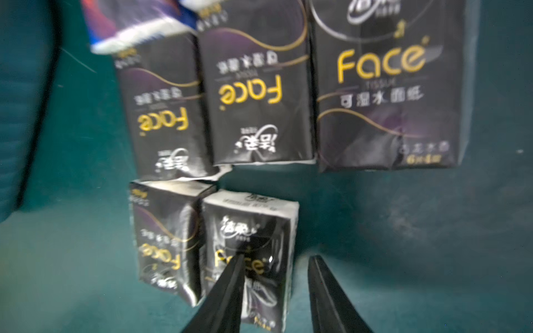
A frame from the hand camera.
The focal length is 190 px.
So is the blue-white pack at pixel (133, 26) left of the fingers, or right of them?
left
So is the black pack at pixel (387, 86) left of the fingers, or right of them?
right
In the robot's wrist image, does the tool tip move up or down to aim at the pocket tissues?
up
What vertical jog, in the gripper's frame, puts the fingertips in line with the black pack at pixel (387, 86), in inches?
3.2in up
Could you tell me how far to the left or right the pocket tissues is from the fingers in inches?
0.3in to the left
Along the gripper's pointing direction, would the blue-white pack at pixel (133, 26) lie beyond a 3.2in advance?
no
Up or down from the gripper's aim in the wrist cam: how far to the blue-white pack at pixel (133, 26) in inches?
4.0in up
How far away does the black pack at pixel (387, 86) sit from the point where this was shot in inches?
approx. 2.5in
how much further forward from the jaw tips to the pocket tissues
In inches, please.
approx. 0.7in
